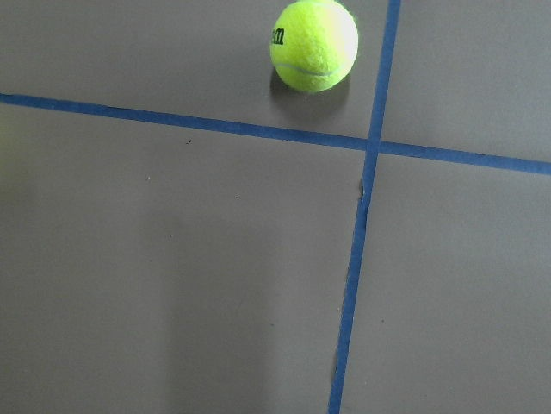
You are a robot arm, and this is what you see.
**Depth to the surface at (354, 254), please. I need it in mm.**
about 343 mm

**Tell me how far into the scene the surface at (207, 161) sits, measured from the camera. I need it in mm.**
about 352 mm

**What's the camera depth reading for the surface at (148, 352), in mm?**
about 358 mm

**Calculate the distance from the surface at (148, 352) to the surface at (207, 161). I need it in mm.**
about 179 mm

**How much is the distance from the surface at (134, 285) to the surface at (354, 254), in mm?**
about 197 mm

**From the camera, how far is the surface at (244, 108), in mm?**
about 349 mm

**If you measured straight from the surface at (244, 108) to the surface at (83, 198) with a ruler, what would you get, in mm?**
about 168 mm

